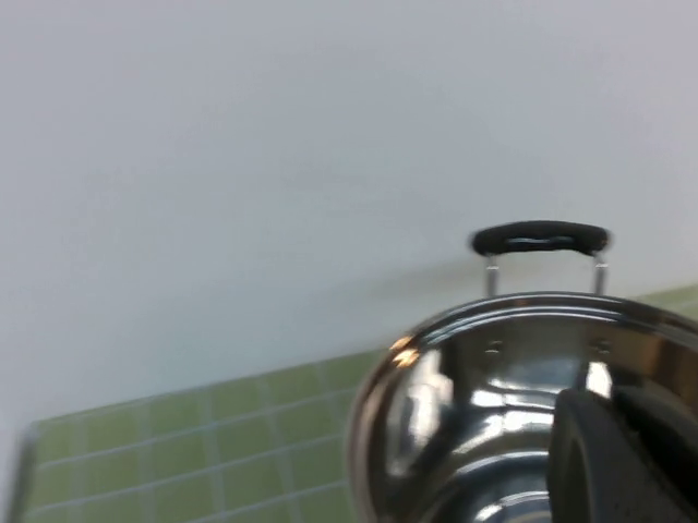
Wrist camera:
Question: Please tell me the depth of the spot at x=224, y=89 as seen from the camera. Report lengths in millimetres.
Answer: 412 mm

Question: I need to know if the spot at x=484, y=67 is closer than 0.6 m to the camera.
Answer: Yes

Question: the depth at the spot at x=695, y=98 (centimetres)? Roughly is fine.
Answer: 48 cm

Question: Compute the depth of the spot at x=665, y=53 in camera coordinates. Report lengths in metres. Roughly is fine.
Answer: 0.46 m

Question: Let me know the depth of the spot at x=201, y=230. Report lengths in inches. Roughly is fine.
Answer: 18 in

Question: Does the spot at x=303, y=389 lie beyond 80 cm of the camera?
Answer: No

